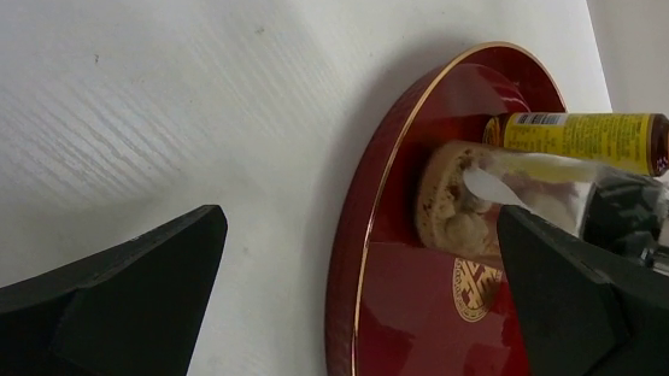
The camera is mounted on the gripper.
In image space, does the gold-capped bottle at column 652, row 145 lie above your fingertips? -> Yes.
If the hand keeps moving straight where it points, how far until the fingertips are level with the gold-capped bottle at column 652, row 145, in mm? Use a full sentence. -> The forward offset of the gold-capped bottle at column 652, row 145 from the gripper's fingertips along the tool axis is 89 millimeters.
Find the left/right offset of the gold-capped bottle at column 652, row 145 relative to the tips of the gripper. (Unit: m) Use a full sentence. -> For the fingers to line up with the gold-capped bottle at column 652, row 145, the hand should shift 0.158 meters right.
